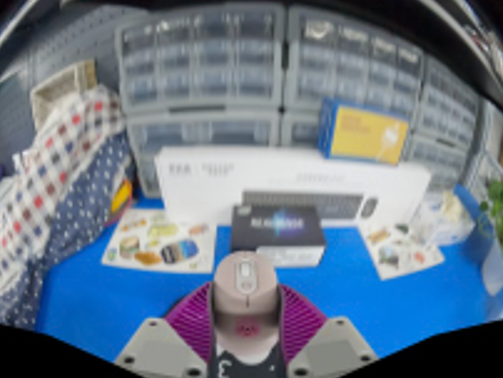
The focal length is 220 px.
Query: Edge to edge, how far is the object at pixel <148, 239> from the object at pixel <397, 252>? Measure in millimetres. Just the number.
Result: 280
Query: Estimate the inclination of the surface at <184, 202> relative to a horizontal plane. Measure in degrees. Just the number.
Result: 89
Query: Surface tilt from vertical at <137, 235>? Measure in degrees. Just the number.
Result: 90
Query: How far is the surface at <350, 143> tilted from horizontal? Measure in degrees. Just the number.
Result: 89
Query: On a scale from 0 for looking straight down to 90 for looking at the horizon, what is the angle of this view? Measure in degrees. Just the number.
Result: 55
